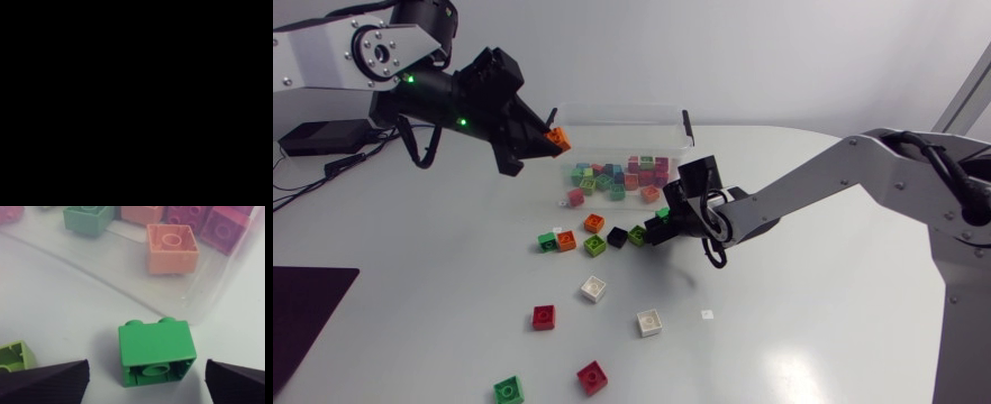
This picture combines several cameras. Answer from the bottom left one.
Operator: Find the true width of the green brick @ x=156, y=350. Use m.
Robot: 0.031 m
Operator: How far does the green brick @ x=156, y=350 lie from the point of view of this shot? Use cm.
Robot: 9.4 cm
